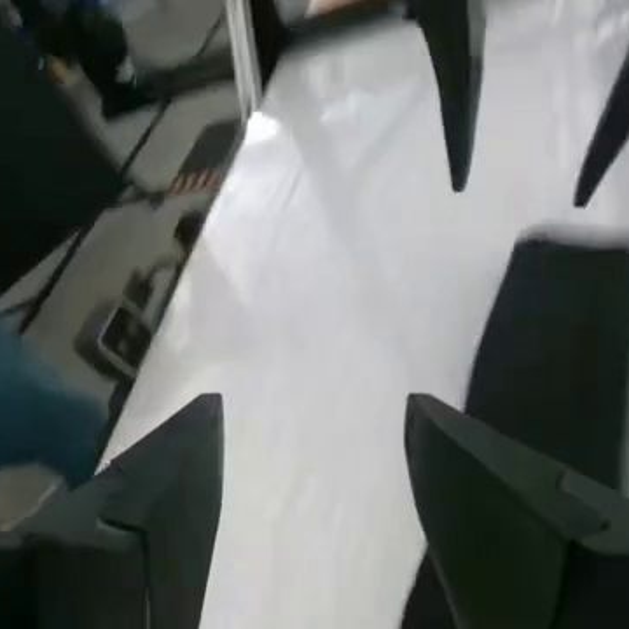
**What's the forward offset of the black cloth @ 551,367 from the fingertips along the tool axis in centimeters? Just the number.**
15.1

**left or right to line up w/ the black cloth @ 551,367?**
right

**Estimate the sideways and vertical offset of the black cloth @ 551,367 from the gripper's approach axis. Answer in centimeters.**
right: 12.8, down: 6.3

